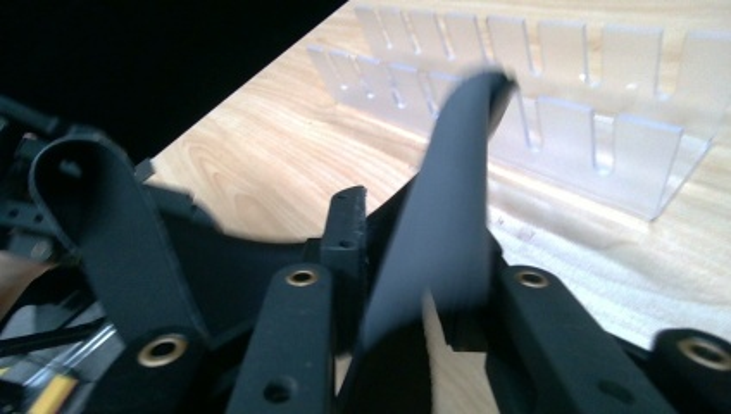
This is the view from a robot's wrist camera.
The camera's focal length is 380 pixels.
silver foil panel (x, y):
silver foil panel not visible
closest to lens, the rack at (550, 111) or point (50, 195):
point (50, 195)
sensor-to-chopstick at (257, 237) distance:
chopstick not found
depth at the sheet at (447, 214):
8.2cm
